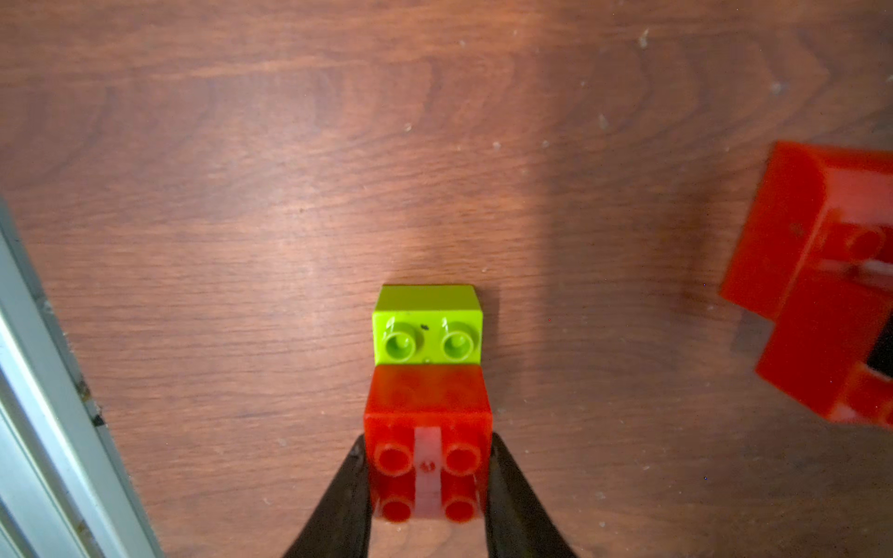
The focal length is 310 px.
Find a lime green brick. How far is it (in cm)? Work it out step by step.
Position in the image: (426, 318)
Endpoints: (373, 325), (482, 324)
Size in pixels = √((482 - 373)² + (325 - 324)²) = 109 px
True size ≈ 3.2 cm
Depth = focal length · true size / size in pixels = 310 · 3.2 / 109 = 9.1 cm
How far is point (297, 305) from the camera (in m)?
0.109
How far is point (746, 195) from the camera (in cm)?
9.7
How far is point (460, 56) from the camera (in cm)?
8.6
